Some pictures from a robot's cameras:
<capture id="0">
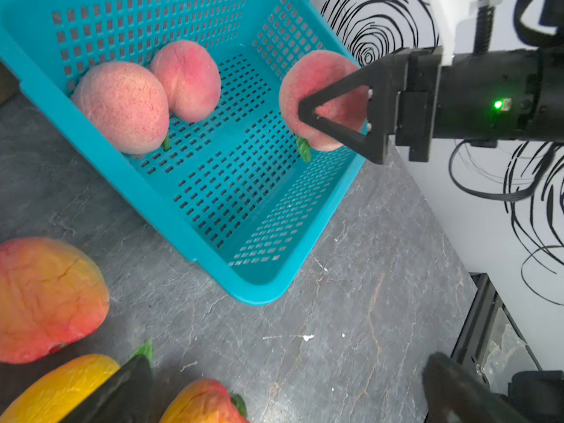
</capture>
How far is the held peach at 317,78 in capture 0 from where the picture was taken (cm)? 23.3 cm
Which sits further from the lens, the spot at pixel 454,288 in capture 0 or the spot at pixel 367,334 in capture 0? the spot at pixel 454,288 in capture 0
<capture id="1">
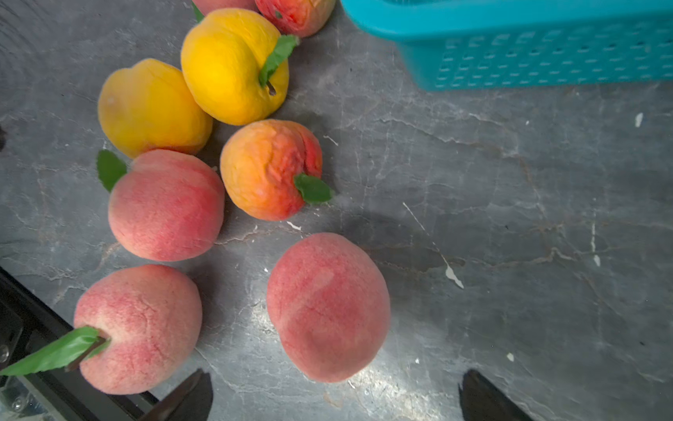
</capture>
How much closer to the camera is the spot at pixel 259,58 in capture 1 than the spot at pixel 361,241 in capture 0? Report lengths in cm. 25.7 cm
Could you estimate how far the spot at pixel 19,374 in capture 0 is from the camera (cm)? 20.1 cm
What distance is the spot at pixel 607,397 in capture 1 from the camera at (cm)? 15.4 cm
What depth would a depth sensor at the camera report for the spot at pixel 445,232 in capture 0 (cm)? 64.2 cm
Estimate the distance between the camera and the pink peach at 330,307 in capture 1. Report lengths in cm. 13.2 cm
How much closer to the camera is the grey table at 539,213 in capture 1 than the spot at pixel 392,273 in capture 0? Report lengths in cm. 27.9 cm
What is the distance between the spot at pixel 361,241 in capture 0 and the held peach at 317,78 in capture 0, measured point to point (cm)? 27.0 cm
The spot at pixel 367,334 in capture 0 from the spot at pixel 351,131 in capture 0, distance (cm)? 27.4 cm
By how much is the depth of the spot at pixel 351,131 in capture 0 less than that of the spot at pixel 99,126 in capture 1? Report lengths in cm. 7.4 cm
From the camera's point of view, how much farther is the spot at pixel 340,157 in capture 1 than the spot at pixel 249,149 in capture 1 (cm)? 5.7 cm
